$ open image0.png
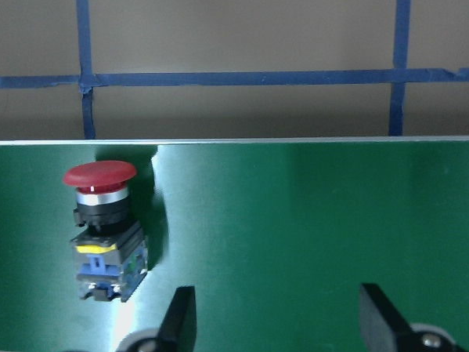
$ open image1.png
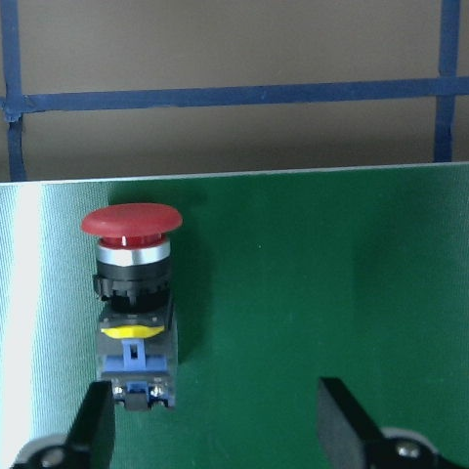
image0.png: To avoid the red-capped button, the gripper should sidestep right.
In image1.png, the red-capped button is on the left.
